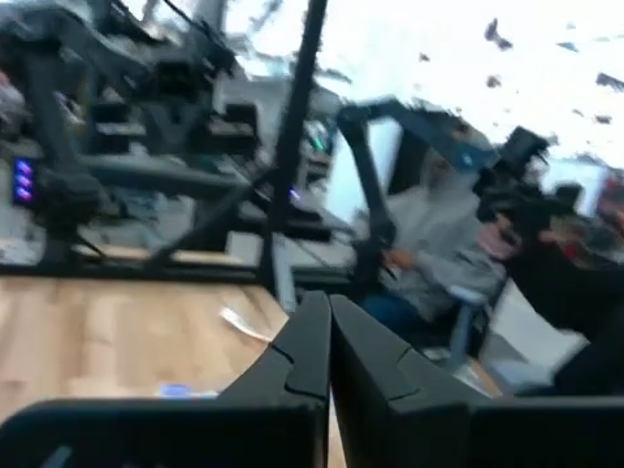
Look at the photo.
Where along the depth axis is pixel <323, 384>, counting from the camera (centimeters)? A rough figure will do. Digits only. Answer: 6
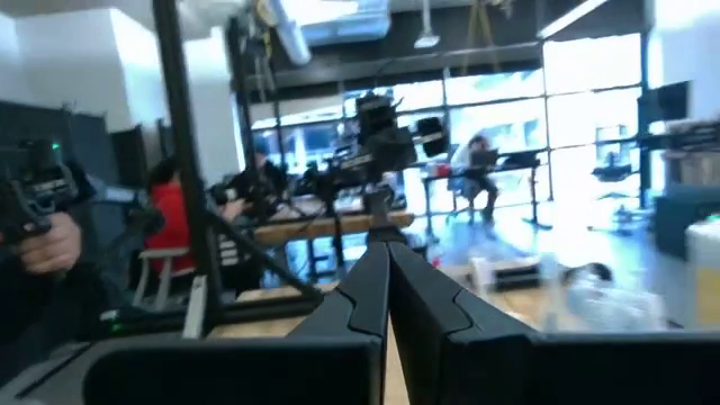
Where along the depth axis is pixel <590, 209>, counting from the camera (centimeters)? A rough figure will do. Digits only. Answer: 412
